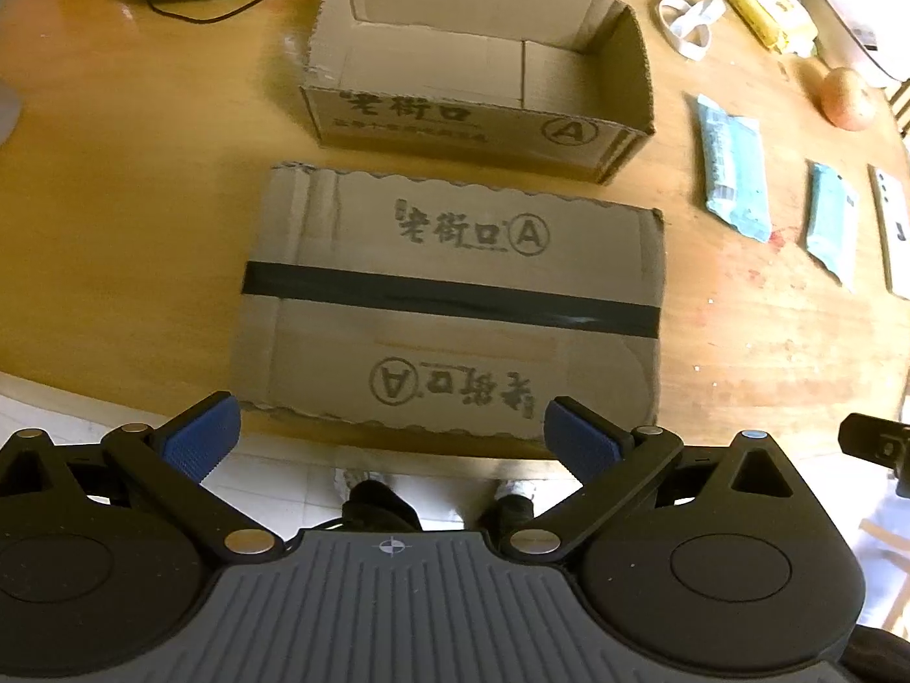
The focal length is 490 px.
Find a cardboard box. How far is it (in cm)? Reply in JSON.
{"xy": [400, 302], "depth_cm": 23.5}
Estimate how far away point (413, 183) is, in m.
0.248
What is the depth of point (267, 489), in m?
1.020
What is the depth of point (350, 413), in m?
0.223
